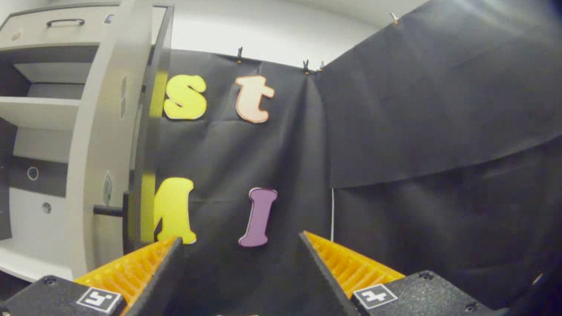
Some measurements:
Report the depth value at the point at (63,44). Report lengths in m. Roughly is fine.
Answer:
0.30
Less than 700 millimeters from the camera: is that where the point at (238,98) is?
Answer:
No
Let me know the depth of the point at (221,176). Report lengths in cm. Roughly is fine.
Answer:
92
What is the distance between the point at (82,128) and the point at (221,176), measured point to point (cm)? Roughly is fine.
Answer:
81
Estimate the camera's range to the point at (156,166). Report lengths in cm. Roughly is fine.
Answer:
82
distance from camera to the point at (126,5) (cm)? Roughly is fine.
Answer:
15
